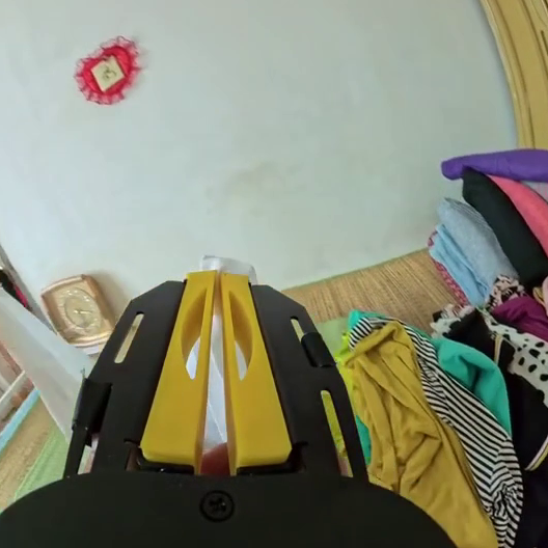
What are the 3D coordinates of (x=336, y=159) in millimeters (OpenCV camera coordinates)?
(256, -444, 1094)

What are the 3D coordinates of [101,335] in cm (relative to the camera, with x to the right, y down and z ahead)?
(-90.5, 33.0, 133.4)

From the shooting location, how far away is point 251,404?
0.224ft

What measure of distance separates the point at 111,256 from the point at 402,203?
132.5 cm

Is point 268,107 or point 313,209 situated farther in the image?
point 313,209

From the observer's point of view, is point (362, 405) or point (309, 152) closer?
point (362, 405)

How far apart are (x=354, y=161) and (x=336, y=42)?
46.8cm

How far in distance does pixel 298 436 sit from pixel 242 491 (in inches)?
0.80

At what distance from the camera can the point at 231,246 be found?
1.231m

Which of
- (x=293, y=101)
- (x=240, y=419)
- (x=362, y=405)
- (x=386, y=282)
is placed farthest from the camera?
(x=386, y=282)

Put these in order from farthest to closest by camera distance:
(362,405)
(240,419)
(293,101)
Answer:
(293,101)
(362,405)
(240,419)

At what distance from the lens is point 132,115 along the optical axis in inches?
37.88

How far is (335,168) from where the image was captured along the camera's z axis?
43.69 inches

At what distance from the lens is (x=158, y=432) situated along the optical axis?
0.057m

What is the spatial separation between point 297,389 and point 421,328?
3.159ft

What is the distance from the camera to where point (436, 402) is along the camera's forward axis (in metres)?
0.529

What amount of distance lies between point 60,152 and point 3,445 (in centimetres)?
136.3

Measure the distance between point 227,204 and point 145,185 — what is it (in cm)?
35.4

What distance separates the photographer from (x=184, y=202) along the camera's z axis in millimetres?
1135

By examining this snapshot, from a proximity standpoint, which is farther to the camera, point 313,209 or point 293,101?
point 313,209

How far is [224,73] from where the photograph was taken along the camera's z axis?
3.039 feet

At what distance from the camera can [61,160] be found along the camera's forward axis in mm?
1002

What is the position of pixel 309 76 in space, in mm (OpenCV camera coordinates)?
(161, -728, 949)
